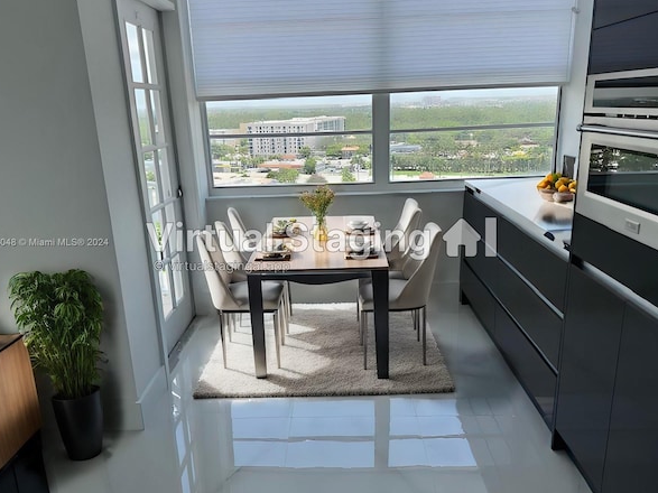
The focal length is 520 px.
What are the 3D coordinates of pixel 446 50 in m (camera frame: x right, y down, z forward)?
(0.96, -1.59, 4.20)

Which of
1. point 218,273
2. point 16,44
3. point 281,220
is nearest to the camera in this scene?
point 16,44

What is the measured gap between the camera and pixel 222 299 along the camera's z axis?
11.2 ft

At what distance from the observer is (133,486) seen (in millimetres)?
2446

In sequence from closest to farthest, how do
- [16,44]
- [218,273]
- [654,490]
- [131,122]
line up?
[654,490] → [16,44] → [131,122] → [218,273]

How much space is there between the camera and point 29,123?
2.40 m

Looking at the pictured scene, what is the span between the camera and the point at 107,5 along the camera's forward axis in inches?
101

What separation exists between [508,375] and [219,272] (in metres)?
1.98

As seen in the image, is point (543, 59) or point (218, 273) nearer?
point (218, 273)

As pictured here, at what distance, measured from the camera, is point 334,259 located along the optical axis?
10.7 feet

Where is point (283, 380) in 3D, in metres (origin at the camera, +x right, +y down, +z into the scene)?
(-0.30, 0.86, 3.32)

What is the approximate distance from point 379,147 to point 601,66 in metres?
2.60

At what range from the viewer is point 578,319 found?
7.35 ft

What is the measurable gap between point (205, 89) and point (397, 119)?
164 centimetres

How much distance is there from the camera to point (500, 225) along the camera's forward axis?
3.43 metres

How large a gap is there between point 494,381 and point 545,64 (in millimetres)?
2634

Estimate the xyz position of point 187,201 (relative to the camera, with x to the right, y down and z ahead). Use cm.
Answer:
(-116, -37, 422)

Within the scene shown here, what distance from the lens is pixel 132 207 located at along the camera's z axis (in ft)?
9.19

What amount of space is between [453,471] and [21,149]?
2559 millimetres

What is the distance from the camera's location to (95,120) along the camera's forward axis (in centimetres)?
242

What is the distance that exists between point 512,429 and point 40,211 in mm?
2666

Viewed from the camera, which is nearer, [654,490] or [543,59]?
[654,490]

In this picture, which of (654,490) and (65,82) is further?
(65,82)
